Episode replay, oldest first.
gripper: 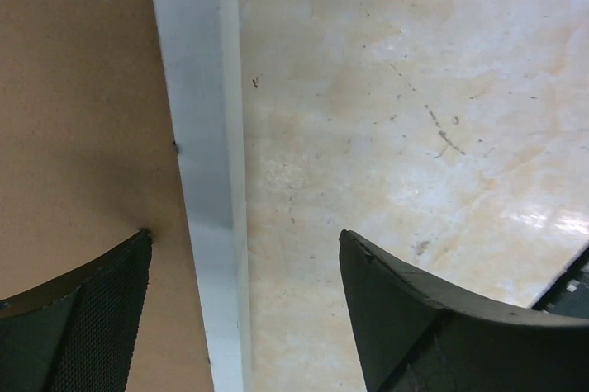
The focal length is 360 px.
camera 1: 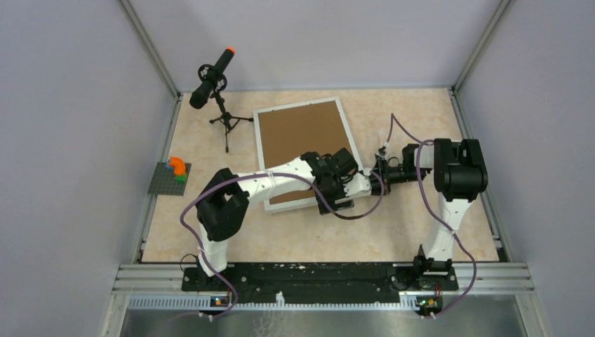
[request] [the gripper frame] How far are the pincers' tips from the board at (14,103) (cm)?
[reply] About 12.2 cm.
